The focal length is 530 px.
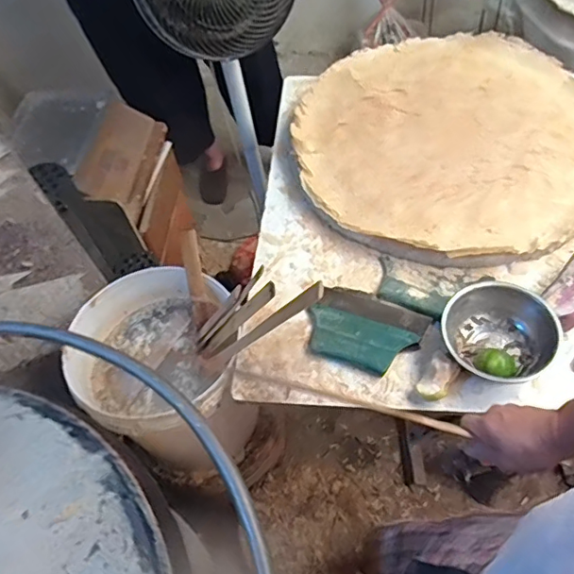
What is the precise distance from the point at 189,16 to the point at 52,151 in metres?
0.579

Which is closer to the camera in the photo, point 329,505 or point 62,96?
point 329,505

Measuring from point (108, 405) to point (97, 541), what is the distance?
395 millimetres

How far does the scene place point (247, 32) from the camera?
99.6 cm

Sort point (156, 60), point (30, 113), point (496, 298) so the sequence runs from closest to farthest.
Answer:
point (496, 298) < point (30, 113) < point (156, 60)

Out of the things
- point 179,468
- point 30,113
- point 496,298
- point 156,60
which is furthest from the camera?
point 156,60

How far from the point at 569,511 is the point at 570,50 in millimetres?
1895

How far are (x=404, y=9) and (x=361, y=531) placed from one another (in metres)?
1.982

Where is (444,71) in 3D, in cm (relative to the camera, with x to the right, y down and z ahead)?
(35.0, -47.5, 116.2)

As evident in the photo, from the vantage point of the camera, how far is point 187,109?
1.889 meters

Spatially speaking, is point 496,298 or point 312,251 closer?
point 496,298

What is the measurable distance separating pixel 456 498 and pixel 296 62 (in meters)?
1.980

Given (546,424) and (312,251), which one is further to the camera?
(312,251)

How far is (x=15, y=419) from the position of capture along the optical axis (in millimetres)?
614

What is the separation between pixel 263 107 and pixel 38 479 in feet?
4.513

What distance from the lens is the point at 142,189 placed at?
141.3cm

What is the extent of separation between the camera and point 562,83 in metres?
1.073

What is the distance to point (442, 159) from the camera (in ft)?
3.257

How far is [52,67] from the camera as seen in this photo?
169.4 centimetres

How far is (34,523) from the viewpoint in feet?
1.803

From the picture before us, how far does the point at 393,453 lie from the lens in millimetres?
1348

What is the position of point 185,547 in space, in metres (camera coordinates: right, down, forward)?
(-0.155, 0.405, 0.819)

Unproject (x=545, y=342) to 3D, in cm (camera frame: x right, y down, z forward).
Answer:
(39.2, 8.4, 76.7)
